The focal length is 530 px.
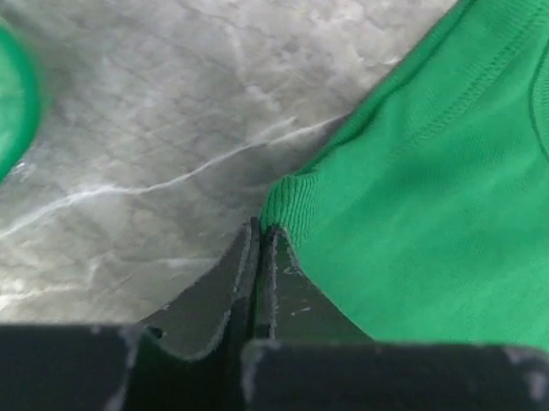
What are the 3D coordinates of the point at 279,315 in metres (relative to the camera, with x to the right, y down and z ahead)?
(0.001, 0.017, 0.086)

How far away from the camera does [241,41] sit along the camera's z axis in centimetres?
17.2

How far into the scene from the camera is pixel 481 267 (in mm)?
229

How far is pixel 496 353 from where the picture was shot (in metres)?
0.03

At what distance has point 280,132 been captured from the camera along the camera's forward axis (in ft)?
0.61

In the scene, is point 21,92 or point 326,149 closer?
point 21,92

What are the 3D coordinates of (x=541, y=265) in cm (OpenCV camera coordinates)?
(12.1, 2.7, 23.8)

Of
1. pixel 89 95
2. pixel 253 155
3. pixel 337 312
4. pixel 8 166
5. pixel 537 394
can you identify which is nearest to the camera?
pixel 537 394

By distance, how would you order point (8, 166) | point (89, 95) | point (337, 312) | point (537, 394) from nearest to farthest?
point (537, 394) → point (337, 312) → point (8, 166) → point (89, 95)

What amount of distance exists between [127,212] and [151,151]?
23 mm

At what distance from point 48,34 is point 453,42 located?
13.7 cm

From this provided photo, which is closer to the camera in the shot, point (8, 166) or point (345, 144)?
point (8, 166)

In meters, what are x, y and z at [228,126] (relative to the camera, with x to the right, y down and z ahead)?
(-0.015, -0.027, 0.181)

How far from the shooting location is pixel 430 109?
0.20m

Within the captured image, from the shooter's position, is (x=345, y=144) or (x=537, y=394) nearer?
(x=537, y=394)

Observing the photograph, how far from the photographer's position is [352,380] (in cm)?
3.2

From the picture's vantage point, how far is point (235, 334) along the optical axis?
80 mm

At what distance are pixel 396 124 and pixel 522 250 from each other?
8.9 cm

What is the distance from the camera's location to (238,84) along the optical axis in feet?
0.58

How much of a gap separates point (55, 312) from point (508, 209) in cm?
18.3

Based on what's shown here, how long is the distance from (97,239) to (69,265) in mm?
13

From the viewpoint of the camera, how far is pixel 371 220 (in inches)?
8.11

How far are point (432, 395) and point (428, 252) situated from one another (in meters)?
0.20
